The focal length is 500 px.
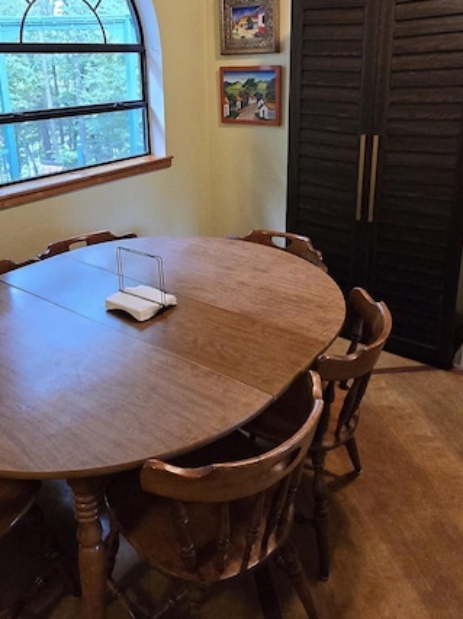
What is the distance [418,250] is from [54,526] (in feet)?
6.65

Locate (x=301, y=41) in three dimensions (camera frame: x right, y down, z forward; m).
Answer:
(0.37, -1.44, 2.47)

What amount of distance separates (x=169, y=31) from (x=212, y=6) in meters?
0.44

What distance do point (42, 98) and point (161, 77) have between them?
83 cm

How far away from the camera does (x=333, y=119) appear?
8.44 feet

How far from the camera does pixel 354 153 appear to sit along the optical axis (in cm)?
257

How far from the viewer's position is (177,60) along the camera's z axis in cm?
306

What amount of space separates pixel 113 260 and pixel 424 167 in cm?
156

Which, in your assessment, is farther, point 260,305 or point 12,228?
point 12,228

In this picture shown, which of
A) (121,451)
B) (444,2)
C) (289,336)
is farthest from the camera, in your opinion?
(444,2)

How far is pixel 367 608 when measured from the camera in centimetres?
175

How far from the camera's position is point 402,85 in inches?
91.5

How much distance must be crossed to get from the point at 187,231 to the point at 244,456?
89.7 inches

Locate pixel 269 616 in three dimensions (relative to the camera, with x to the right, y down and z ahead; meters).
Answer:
(0.09, 0.87, 1.71)

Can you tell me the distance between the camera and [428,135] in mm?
2370

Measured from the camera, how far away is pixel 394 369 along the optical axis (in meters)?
2.86

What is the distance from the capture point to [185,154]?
3.38m

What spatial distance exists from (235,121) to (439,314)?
5.85 feet

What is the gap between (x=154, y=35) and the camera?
2878mm

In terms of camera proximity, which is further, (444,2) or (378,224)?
(378,224)

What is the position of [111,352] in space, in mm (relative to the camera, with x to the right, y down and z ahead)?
(-356, 106, 1470)

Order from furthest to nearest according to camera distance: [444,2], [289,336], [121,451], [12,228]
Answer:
[12,228] > [444,2] > [289,336] > [121,451]

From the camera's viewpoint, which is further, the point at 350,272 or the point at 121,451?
the point at 350,272
